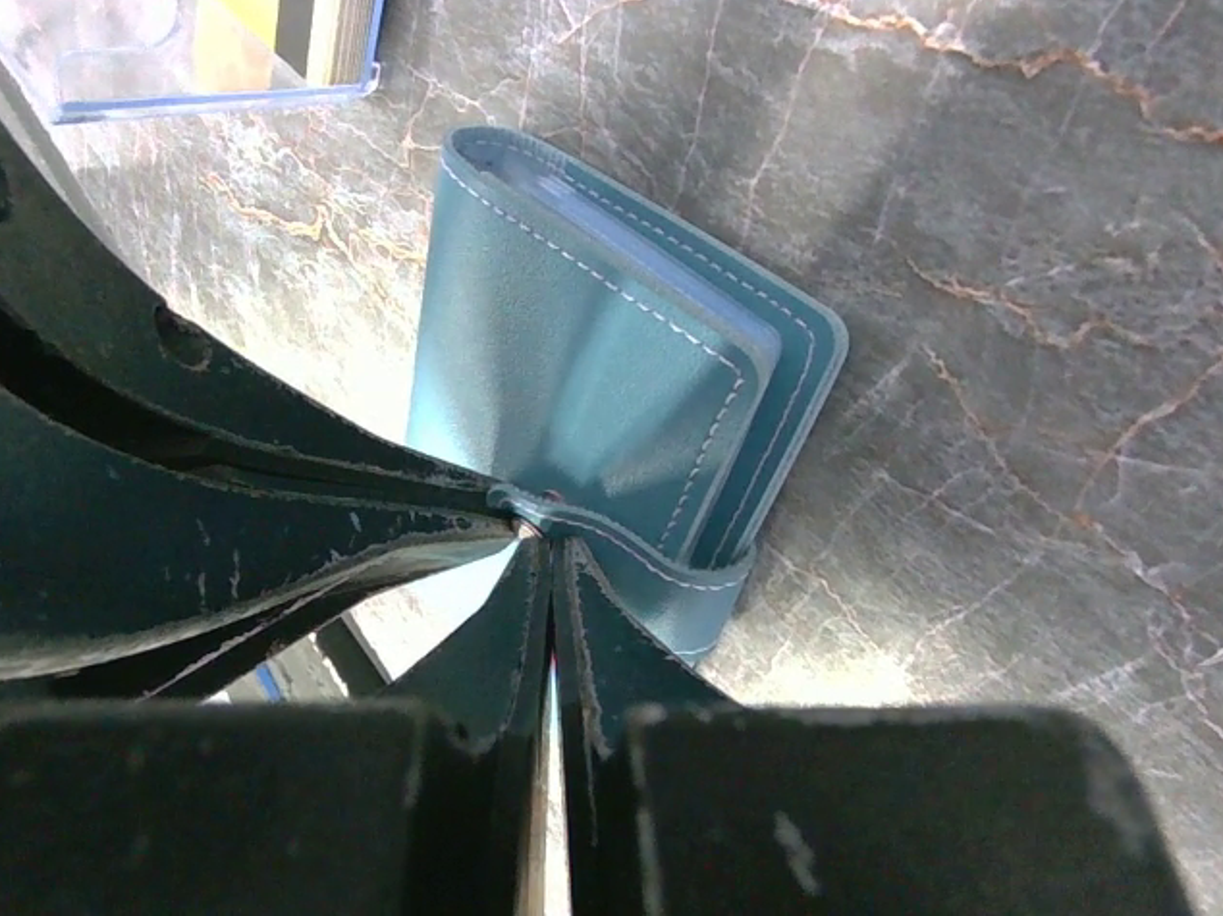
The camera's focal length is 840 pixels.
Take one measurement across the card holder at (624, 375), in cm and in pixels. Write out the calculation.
True span ≈ 5.8 cm
Opposite edges: (512, 509), (679, 221)
Span in the image = √((679 - 512)² + (509 - 221)²) = 333 px
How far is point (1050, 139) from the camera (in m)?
0.094
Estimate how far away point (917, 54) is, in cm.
10.1
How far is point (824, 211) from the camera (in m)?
0.115
